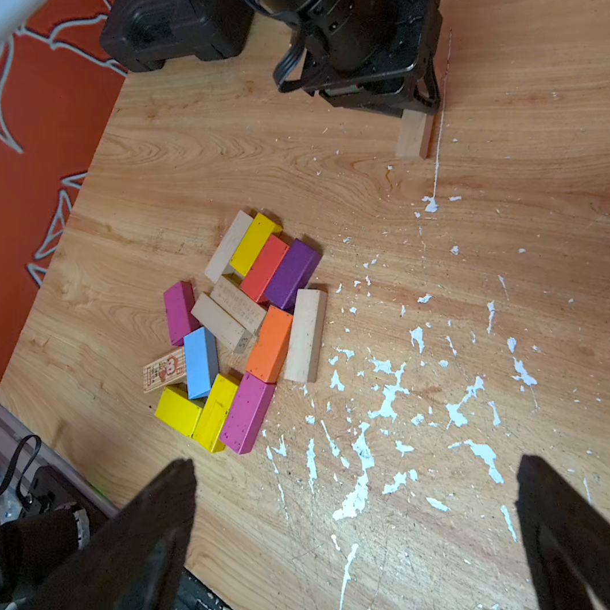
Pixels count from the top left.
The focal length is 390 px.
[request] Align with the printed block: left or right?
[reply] left
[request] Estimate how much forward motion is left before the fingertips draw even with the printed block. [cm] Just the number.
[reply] 24.5
